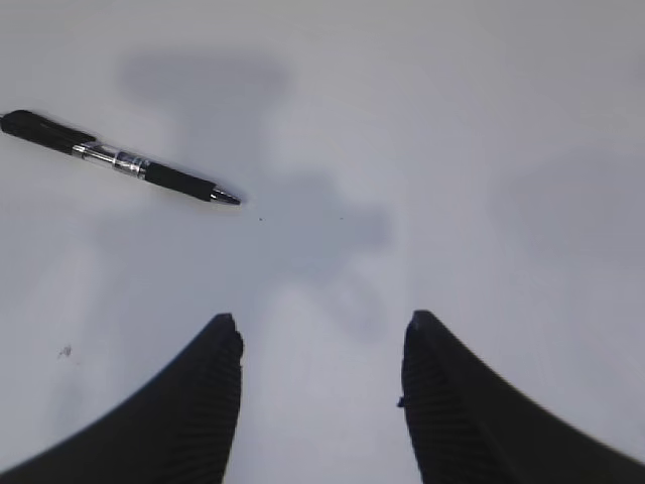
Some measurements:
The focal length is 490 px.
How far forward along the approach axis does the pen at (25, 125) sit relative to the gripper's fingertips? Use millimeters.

The along-axis distance from the fingertips to the pen at (25, 125) works out to 182mm.

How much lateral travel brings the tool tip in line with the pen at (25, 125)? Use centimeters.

In the left-right direction, the pen at (25, 125) is displaced from the claw by 16.1cm left.

